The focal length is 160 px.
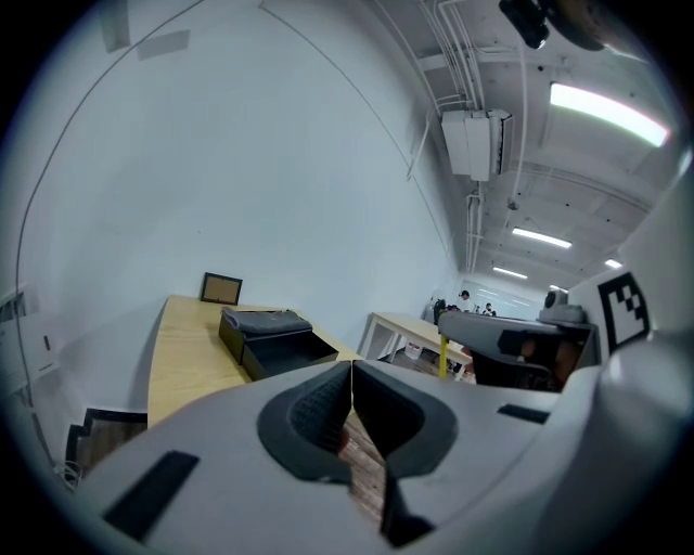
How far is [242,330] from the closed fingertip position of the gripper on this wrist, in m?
0.32

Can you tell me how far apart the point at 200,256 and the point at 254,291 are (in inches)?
10.49

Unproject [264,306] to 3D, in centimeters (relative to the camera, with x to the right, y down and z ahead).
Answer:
(-40.2, 13.5, 71.3)

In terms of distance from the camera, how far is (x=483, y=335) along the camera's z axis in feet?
0.35

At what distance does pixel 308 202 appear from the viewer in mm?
745

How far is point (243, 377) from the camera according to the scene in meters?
0.28

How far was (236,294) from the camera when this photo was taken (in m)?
0.60

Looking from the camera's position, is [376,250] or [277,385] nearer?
[277,385]

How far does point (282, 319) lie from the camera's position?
471 millimetres

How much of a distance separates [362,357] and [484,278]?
17.150ft

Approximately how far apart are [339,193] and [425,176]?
1396 millimetres

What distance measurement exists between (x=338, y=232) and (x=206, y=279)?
2.300ft

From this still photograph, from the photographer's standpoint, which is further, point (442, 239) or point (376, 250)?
point (442, 239)

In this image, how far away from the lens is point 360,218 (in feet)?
3.41

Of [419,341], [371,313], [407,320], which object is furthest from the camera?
[407,320]

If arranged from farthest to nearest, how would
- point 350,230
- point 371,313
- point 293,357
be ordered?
point 371,313 > point 350,230 > point 293,357

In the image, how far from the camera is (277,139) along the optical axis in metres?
0.54

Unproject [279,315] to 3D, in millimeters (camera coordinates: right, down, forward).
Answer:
(-223, 122, 489)

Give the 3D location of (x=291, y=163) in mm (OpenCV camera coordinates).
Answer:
(-259, -511, 620)

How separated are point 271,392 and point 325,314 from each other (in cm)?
99.9

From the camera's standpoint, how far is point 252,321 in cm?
37.0

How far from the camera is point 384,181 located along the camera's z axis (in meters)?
1.12

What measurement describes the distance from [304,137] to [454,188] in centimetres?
314.3

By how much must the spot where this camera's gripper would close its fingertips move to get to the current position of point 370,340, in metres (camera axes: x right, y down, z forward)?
(0.181, 0.523, 1.313)

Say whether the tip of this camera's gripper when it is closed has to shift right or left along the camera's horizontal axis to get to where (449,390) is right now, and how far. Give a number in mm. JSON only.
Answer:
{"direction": "right", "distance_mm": 39}

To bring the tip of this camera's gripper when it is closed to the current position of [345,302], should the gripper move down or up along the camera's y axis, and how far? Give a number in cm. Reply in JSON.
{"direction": "down", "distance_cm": 12.8}

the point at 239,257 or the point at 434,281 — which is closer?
the point at 239,257
